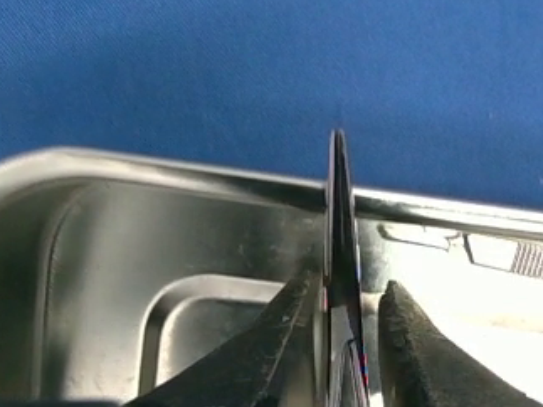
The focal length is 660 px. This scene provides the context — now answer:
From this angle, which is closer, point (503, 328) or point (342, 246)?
point (342, 246)

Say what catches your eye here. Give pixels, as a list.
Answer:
- ring-handled instrument (340, 221)

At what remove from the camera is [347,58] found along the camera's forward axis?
0.507 ft

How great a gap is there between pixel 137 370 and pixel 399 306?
7.8 centimetres

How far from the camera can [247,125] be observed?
0.518ft

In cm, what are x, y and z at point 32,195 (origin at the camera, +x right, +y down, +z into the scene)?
(-5.1, -0.2, 15.0)

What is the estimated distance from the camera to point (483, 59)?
15.2 centimetres

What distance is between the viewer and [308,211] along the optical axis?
0.15 m

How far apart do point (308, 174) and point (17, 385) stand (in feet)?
0.28

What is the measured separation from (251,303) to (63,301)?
4.5 cm

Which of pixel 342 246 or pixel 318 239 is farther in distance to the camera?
pixel 318 239

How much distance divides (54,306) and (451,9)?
119 millimetres

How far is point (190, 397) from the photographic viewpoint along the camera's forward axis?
0.271ft

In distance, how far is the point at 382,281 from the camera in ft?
0.53

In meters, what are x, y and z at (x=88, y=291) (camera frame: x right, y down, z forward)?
(-0.044, 0.021, 0.165)

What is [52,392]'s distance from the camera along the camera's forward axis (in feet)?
0.56

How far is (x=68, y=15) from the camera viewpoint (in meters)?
0.16
